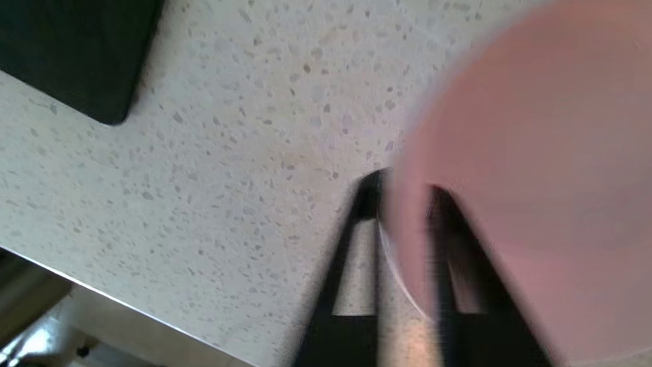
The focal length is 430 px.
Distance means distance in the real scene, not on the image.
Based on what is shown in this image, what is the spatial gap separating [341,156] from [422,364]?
12.3cm

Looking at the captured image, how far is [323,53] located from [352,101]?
0.066 feet

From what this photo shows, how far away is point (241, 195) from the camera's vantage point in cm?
18.8

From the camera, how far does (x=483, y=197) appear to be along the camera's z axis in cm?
15.3

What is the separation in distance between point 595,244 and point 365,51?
0.367 ft

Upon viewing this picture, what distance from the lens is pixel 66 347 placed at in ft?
3.962

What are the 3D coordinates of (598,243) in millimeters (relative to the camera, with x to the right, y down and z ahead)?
(103, 22, 152)

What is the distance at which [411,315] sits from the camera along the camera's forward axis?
0.671 feet

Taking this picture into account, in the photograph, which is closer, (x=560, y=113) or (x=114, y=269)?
(x=560, y=113)

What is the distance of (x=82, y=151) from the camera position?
189 mm

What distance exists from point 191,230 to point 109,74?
0.235 feet

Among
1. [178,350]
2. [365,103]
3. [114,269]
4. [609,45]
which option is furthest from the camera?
[178,350]

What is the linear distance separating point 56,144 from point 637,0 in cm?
21.7

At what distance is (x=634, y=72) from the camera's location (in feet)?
0.429

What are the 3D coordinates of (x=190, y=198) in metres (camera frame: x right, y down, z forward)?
(-0.058, 0.007, 0.192)

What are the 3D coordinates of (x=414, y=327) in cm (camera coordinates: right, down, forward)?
(4.5, 7.2, 20.8)

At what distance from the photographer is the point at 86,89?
173mm

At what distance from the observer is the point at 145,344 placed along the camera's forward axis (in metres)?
1.146

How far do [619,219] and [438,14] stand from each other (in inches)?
3.91

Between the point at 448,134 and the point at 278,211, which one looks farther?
the point at 278,211

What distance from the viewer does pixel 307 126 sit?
17.1 centimetres

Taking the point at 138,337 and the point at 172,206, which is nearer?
the point at 172,206

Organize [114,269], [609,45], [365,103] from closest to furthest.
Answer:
[609,45], [365,103], [114,269]
